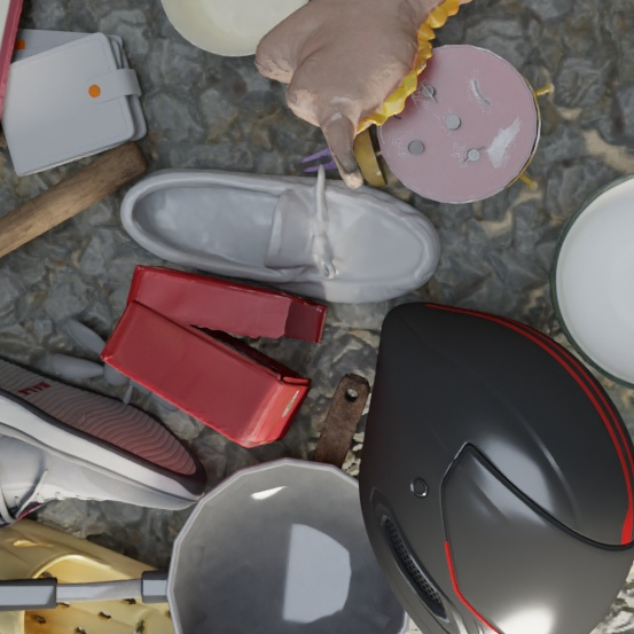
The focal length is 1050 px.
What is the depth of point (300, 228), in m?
0.760
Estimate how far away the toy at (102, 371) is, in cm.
84.5
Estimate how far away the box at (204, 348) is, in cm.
75.6
